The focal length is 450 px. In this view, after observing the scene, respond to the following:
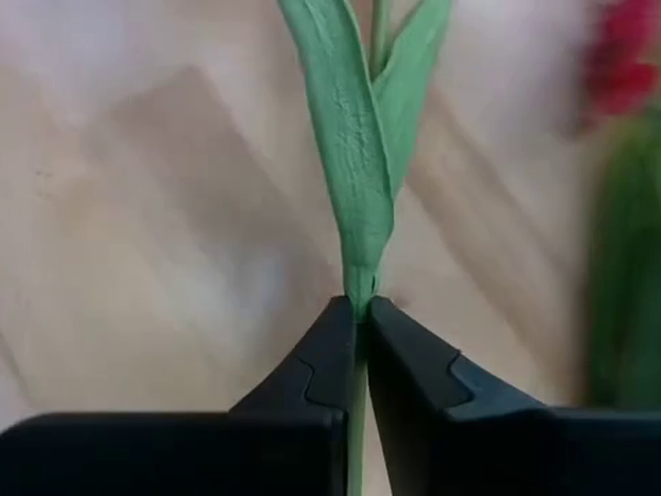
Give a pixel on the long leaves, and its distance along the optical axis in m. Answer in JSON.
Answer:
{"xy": [361, 152], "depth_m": 0.113}

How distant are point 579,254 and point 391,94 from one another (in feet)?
0.238

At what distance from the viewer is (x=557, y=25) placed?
141 mm

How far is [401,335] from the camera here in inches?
3.24

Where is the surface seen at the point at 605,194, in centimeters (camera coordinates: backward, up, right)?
(-13.1, 1.5, 8.0)

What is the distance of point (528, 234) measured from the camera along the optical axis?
0.436 feet

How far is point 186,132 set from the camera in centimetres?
13.3

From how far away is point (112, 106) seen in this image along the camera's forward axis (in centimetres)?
13.3

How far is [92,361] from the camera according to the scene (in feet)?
0.409

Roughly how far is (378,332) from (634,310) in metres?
0.081

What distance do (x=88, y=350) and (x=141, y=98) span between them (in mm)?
75

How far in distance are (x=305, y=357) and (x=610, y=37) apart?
0.124 metres

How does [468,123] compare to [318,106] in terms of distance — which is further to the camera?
[468,123]

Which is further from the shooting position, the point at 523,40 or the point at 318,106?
the point at 523,40

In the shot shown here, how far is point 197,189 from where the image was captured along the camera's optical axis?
13.1cm

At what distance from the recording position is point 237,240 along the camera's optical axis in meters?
0.130

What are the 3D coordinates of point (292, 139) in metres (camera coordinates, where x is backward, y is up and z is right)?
(-0.133, 0.032, -0.011)
